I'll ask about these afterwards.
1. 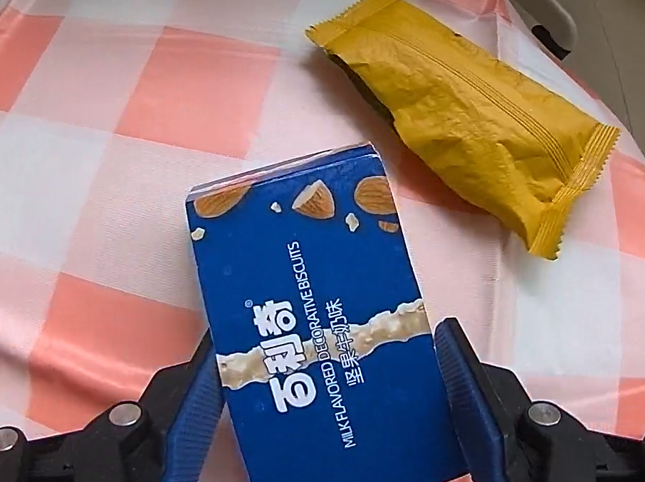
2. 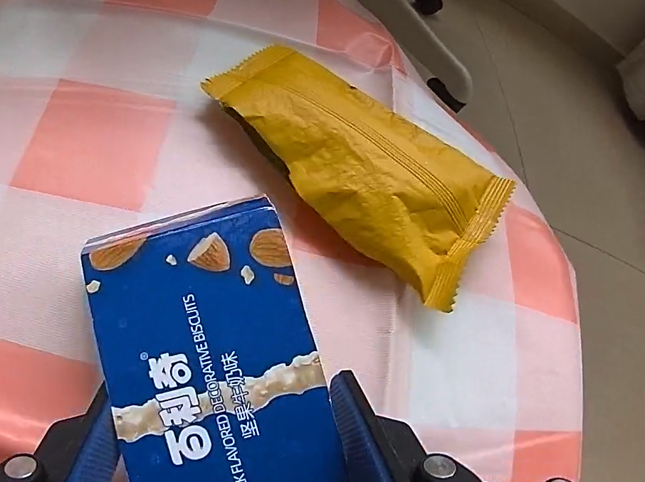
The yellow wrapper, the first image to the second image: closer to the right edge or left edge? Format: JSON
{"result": "left edge"}
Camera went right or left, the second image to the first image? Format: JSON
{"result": "left"}
